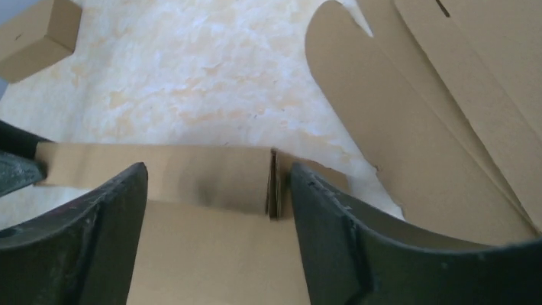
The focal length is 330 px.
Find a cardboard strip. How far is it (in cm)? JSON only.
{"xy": [433, 178], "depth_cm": 22.7}
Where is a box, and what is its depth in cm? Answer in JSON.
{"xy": [35, 39], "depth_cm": 51.1}
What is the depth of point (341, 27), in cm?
29.8
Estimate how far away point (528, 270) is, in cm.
3.7
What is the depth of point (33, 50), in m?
0.528
